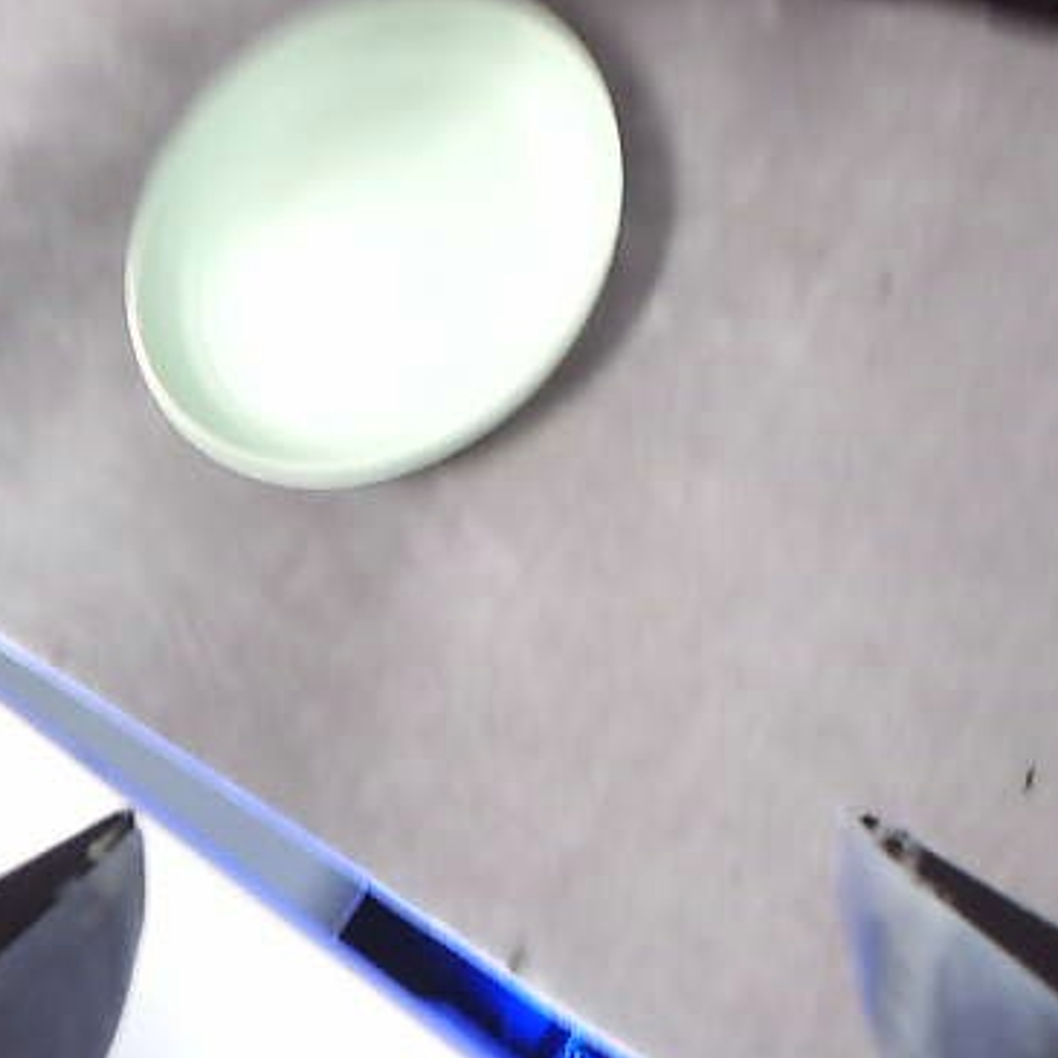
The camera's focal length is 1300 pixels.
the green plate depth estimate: 50.4 centimeters
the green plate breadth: 19.8 centimeters
